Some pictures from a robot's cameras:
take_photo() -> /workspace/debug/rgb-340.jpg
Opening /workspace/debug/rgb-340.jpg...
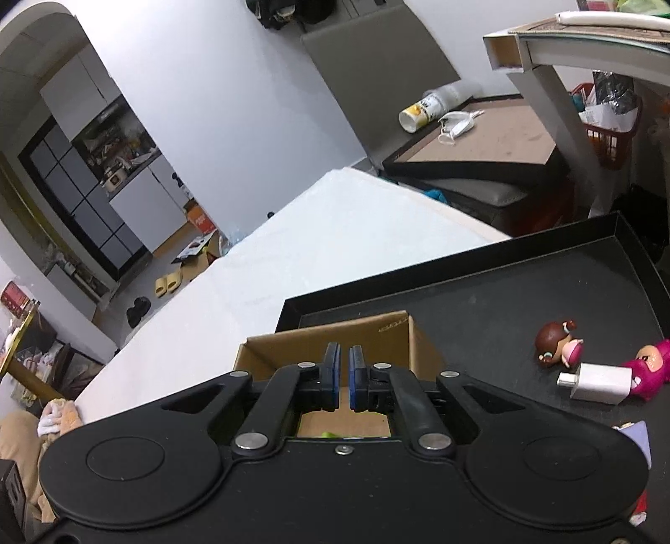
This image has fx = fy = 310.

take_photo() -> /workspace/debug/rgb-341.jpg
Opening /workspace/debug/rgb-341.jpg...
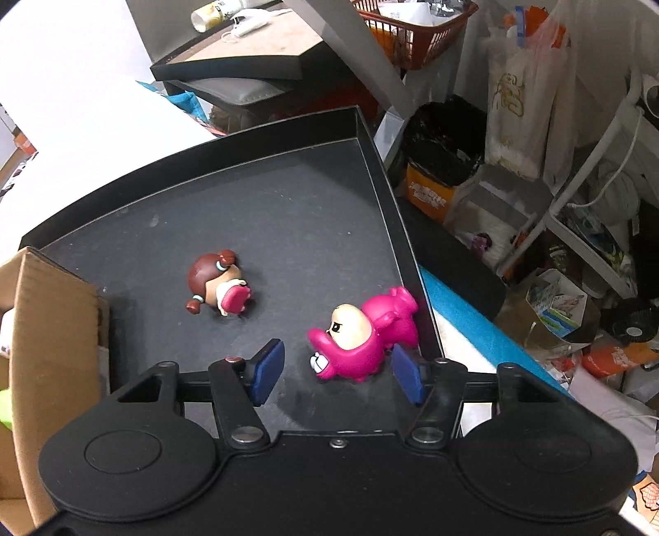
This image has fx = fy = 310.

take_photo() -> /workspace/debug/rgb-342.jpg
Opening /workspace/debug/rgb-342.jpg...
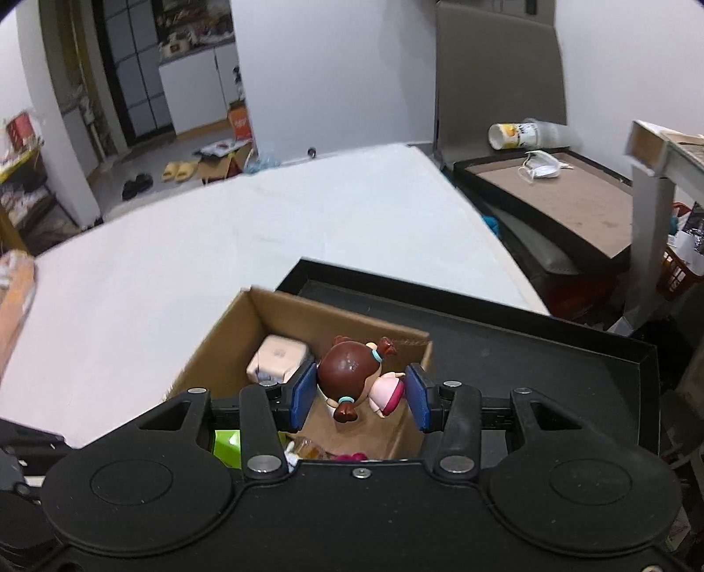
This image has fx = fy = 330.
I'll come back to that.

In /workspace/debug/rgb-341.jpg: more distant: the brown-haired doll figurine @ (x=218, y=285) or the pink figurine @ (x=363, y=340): The brown-haired doll figurine
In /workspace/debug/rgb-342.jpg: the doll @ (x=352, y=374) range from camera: 0.13 metres
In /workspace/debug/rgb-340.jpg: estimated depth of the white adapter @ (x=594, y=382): 0.16 metres
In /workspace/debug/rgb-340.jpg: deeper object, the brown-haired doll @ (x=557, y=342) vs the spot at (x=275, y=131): The spot at (x=275, y=131)
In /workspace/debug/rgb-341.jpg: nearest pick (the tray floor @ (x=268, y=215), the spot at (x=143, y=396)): The spot at (x=143, y=396)
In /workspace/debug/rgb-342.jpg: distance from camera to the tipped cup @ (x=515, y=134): 0.63 metres
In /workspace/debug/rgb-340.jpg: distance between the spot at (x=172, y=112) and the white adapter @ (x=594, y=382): 1.65 metres
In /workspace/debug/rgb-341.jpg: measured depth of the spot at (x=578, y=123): 0.29 metres
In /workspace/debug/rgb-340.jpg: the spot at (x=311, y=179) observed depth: 1.63 metres
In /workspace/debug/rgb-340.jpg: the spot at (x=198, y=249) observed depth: 1.51 metres
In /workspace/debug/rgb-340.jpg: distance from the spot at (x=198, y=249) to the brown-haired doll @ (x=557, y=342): 1.62 metres
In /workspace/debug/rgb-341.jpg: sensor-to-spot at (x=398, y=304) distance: 0.16 metres
